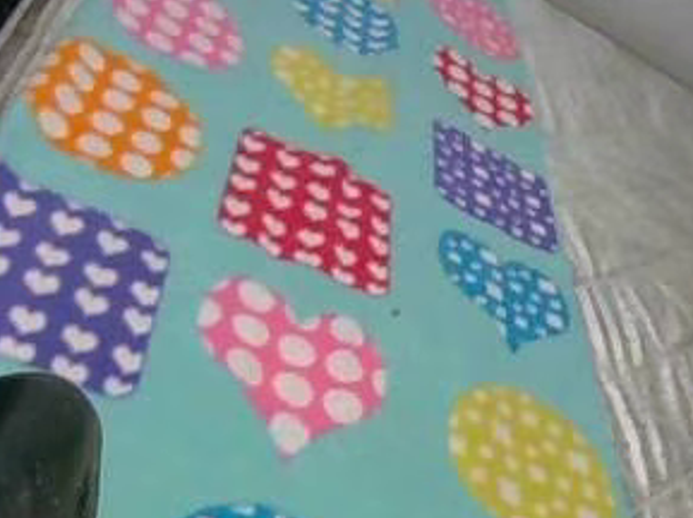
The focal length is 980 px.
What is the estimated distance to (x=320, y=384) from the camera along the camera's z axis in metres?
0.578

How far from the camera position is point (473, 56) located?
3.526 ft

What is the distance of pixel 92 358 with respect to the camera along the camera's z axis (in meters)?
0.503

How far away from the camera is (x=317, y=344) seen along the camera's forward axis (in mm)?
604

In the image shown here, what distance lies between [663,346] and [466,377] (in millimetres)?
266

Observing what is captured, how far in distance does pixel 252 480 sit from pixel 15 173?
0.751 feet

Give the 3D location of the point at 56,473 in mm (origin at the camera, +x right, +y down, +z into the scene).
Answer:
(-25, 19, 84)

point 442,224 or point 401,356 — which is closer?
point 401,356

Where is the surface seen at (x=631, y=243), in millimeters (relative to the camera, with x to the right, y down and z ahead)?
(279, -13, 961)

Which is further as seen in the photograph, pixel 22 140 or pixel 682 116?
pixel 682 116

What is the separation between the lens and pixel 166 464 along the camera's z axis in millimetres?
478

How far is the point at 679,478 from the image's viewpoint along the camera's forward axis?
70.9 cm

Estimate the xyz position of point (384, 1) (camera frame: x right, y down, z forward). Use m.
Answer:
(0.041, -0.261, 1.047)

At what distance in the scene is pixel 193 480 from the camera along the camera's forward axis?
1.568 ft

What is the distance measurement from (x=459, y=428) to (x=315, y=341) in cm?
10.7

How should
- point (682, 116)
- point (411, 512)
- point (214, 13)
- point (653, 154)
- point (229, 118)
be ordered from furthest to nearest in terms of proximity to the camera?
point (682, 116) → point (653, 154) → point (214, 13) → point (229, 118) → point (411, 512)

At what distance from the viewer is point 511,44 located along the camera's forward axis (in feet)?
3.783

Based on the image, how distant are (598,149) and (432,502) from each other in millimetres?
647

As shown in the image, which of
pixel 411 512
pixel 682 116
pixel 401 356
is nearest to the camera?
pixel 411 512

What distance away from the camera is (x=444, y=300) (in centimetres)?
71.0

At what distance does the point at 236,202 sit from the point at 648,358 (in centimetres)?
37.7

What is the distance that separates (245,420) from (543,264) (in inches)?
15.15

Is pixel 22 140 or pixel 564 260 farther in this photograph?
pixel 564 260
